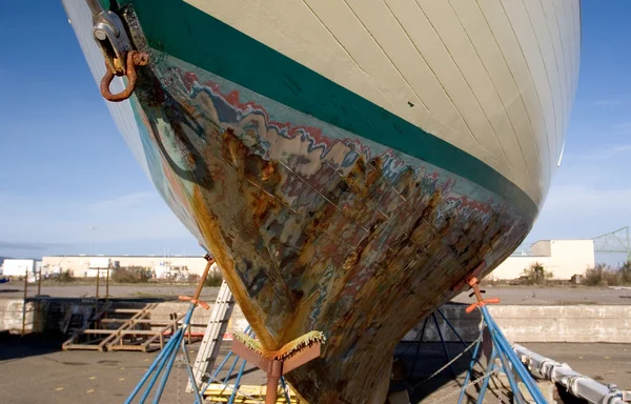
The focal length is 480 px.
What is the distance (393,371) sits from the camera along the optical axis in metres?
7.38

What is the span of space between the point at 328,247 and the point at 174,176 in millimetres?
857

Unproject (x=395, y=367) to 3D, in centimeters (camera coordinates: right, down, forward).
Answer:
(124, 255, 734)

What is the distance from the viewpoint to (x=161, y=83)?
179cm

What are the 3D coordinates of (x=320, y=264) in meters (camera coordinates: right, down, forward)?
(0.03, 0.33, 2.53)

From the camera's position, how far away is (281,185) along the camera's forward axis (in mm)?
2176

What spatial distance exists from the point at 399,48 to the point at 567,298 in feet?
62.7

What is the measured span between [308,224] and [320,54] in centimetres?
82

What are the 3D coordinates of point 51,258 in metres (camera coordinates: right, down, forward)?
(-28.53, 6.07, 51.50)

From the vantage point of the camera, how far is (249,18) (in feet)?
5.91

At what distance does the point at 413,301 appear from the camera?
3662 mm

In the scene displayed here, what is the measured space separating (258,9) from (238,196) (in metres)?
0.80

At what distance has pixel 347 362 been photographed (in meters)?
3.34

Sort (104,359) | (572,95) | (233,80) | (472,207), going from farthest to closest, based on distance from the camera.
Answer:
(104,359) > (572,95) > (472,207) > (233,80)

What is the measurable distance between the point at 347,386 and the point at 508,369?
1858mm

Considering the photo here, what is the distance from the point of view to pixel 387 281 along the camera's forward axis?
3.01 m

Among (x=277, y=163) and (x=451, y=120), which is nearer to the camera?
(x=277, y=163)

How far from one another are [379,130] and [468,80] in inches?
22.4

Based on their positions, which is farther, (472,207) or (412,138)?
(472,207)

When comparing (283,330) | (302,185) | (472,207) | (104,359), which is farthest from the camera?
(104,359)

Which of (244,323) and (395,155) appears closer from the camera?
(395,155)

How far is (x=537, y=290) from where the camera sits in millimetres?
23266

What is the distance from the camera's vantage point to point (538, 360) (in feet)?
21.0
